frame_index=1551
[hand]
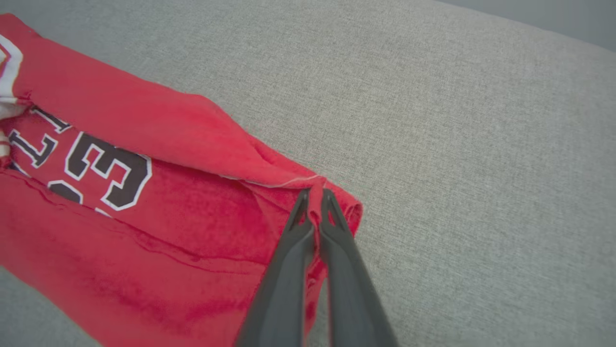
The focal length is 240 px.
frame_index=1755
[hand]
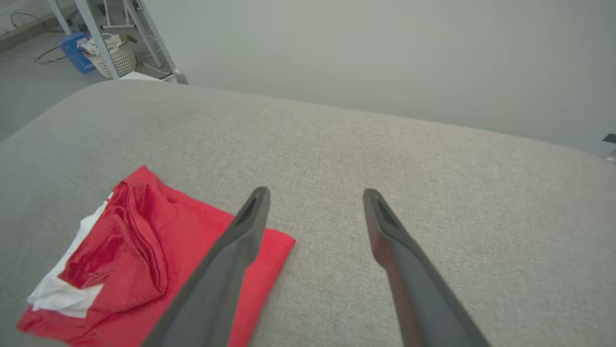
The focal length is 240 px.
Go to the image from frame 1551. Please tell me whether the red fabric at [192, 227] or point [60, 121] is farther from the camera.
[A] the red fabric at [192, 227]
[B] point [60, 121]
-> B
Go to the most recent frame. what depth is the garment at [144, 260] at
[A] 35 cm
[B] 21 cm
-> B
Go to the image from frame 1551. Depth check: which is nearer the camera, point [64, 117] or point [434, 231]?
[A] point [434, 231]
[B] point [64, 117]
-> A
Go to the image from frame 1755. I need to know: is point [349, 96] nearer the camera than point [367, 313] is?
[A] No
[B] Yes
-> A
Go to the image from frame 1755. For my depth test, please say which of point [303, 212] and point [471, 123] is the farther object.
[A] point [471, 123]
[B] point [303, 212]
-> A
